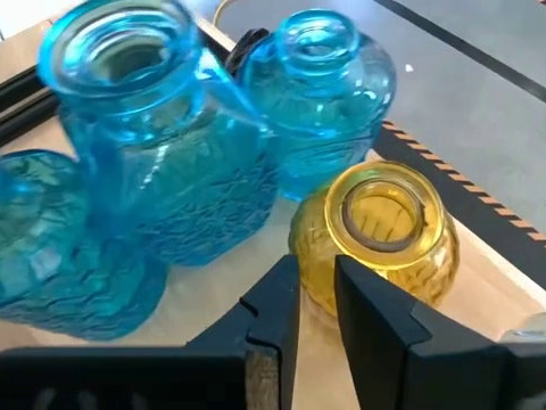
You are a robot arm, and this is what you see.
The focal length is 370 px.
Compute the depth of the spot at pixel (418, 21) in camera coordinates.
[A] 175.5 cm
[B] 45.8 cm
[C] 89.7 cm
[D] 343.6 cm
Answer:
A
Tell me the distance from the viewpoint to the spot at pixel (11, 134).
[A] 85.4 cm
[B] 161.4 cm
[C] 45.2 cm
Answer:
C
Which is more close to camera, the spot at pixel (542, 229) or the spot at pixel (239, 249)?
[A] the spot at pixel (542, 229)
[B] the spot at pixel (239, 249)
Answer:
B
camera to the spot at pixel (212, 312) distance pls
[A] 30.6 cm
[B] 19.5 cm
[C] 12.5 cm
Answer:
B
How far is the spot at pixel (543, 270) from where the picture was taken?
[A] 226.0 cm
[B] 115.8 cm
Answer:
B
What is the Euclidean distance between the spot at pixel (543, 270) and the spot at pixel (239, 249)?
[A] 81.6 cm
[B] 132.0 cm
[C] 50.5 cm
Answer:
B
